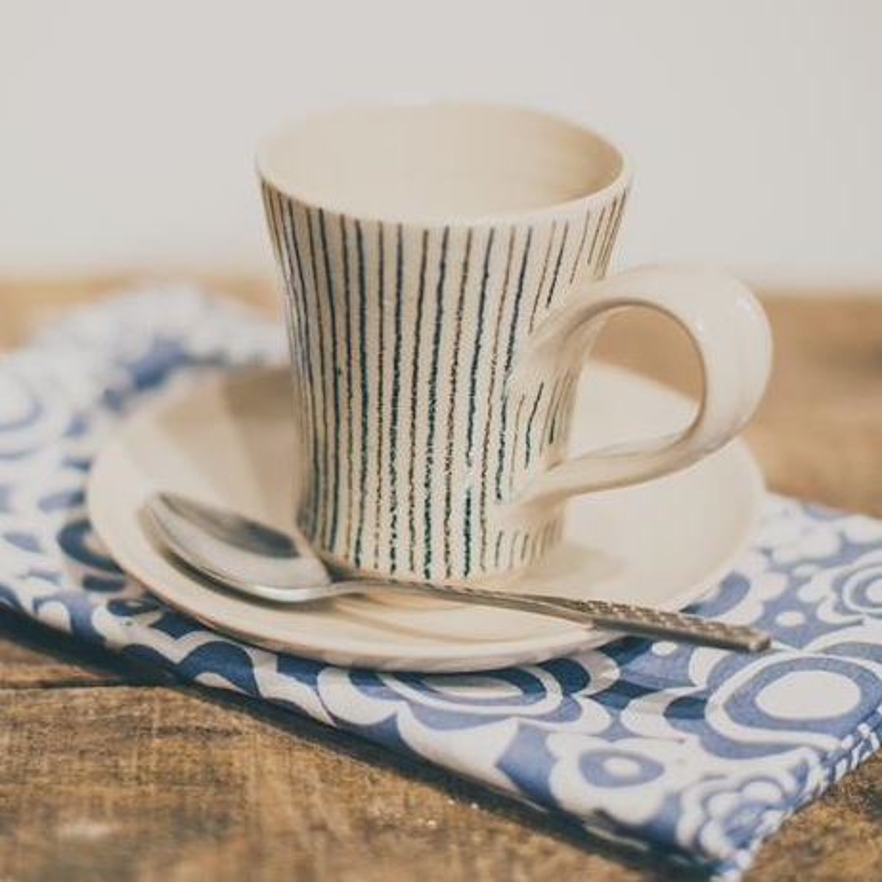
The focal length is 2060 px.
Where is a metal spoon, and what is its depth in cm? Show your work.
Pixel: (308, 580)
Edge pixels: (148, 529), (768, 643)
Size in the image = √((768 - 148)² + (643 - 529)²) = 630 px
Physical size ≈ 14.2 cm
Depth = focal length × physical size / size in the image = 2060 × 14.2 / 630 = 46.4 cm
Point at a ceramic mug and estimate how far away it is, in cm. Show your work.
Pixel: (471, 330)
Edge pixels: (391, 108), (544, 548)
Size in the image = √((544 - 391)² + (548 - 108)²) = 466 px
Physical size ≈ 10.1 cm
Depth = focal length × physical size / size in the image = 2060 × 10.1 / 466 = 44.6 cm
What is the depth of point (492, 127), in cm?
49.2
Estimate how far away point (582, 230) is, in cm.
42.9
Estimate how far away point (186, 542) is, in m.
0.465
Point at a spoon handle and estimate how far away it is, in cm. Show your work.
Pixel: (592, 615)
Edge pixels: (335, 584), (768, 641)
Size in the image = √((768 - 335)² + (641 - 584)²) = 437 px
Physical size ≈ 8.8 cm
Depth = focal length × physical size / size in the image = 2060 × 8.8 / 437 = 41.5 cm
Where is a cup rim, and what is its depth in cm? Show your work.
Pixel: (442, 220)
Edge pixels: (255, 159), (630, 178)
Size in the image = √((630 - 255)² + (178 - 159)²) = 375 px
Physical size ≈ 7.9 cm
Depth = focal length × physical size / size in the image = 2060 × 7.9 / 375 = 43.4 cm
